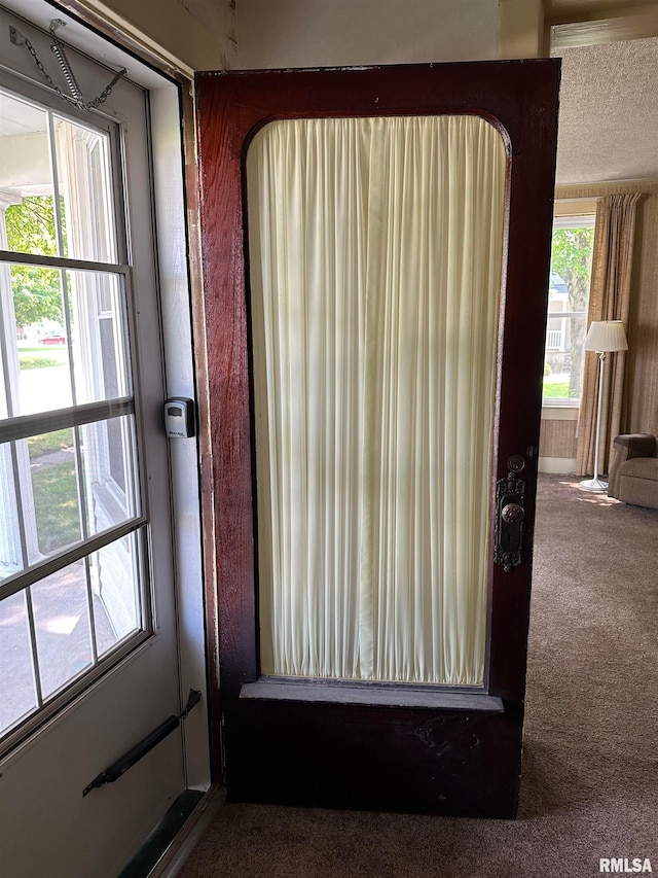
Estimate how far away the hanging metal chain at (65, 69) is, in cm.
121.8
